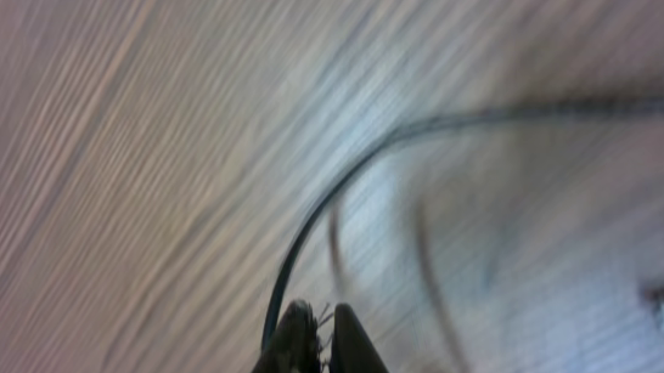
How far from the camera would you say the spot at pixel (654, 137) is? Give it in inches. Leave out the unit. 5.8
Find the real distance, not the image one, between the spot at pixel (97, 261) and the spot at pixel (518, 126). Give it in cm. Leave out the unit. 24.4
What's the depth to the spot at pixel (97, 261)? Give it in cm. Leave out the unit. 24.0
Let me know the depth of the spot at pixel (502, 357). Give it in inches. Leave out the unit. 7.1
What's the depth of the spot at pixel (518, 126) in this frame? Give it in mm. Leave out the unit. 159
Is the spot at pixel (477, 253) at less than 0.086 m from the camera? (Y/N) N.
